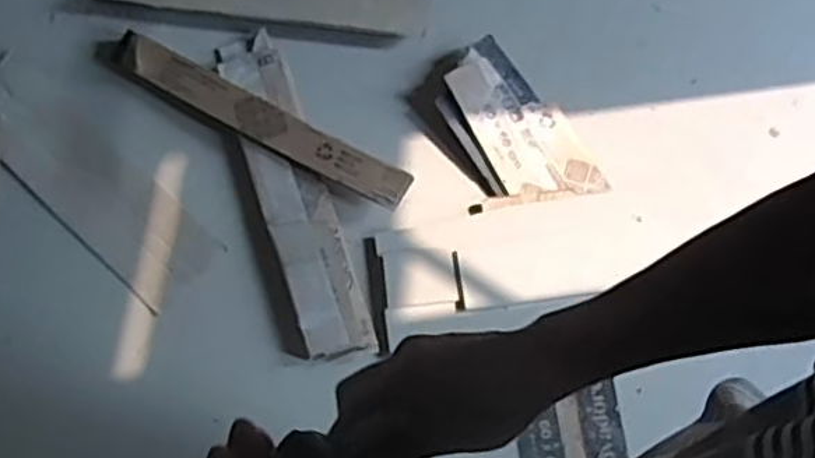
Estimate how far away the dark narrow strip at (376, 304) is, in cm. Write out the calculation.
Edge pixels: (371, 236), (384, 355)
Real size ~ 20.0 cm
Apparent size = sqrt((384 - 371)**2 + (355 - 236)**2) = 120 px
Focal length ~ 820 px
Depth = focal length * real size / apparent size = 820 * 20.0 / 120 = 136.7 cm
